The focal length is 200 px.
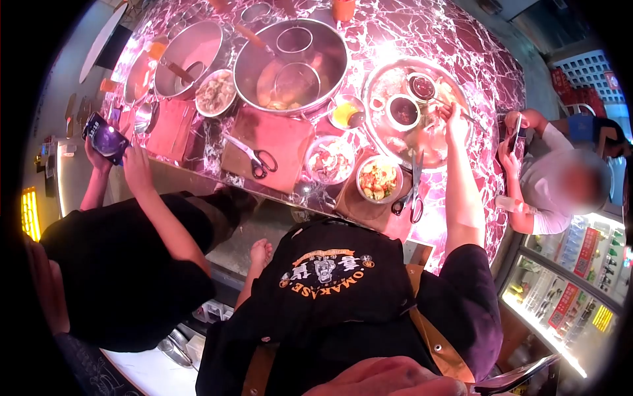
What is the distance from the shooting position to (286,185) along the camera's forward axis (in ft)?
2.107

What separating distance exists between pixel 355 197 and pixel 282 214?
3.038ft

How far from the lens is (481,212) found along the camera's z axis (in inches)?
14.29

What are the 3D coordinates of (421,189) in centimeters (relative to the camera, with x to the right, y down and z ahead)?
(30.0, -4.1, 63.5)

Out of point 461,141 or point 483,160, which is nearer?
point 461,141

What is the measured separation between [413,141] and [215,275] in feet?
5.567

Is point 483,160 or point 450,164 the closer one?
point 450,164

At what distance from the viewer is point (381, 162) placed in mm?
570

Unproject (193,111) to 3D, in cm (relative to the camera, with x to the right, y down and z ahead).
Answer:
(-52.5, -33.9, 57.1)

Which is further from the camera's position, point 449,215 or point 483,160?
point 483,160

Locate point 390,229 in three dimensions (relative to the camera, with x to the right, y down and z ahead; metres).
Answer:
(0.193, 0.095, 0.659)

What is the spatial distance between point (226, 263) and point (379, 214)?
145.8cm

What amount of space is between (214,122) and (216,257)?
1334mm

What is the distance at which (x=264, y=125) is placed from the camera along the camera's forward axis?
1.945ft

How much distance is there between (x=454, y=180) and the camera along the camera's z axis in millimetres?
422

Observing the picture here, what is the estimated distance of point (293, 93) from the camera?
0.683 m

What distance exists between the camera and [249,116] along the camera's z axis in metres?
0.596

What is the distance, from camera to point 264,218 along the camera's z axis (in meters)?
1.489

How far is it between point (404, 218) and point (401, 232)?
0.162 feet

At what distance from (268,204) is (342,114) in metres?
1.060

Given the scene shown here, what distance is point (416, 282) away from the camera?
0.255 m
